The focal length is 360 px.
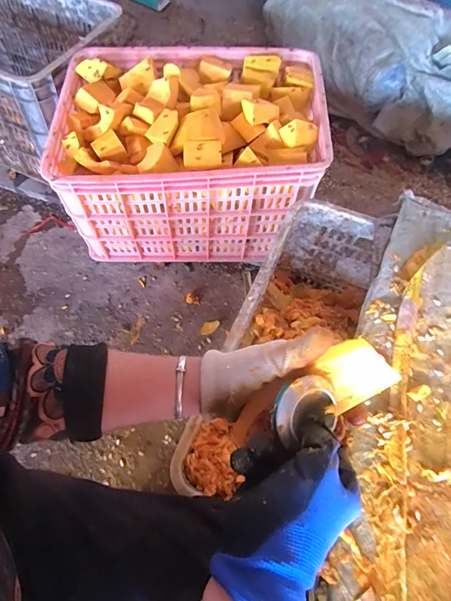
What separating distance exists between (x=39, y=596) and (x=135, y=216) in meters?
0.605

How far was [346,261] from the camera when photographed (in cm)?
75.5

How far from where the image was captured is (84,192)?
25.44 inches

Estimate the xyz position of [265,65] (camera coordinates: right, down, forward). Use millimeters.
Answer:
(77, -480, 771)

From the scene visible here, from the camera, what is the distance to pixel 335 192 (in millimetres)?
1029

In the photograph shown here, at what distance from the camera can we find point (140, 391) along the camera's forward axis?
1.062ft

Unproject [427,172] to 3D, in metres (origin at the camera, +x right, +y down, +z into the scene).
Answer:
(0.569, -0.361, 1.108)

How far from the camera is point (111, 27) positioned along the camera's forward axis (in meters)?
0.823

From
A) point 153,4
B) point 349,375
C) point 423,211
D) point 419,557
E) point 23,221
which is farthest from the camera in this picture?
point 153,4

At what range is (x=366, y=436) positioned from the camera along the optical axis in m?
0.487

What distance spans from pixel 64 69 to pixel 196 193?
0.391 metres

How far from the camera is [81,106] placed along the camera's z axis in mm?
725

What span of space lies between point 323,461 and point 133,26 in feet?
4.833

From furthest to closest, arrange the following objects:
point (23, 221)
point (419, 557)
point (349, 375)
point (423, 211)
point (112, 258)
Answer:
point (23, 221) > point (112, 258) > point (423, 211) > point (419, 557) > point (349, 375)

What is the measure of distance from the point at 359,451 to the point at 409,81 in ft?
3.143

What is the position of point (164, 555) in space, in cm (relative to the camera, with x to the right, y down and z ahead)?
(-5.6, 22.8, 31.5)

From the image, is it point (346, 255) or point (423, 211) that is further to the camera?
point (346, 255)

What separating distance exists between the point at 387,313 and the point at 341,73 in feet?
2.584

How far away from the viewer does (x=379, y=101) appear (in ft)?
3.428

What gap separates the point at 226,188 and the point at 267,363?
44.5 cm

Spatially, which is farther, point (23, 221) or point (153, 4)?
point (153, 4)

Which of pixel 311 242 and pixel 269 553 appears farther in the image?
pixel 311 242

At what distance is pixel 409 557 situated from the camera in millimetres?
426
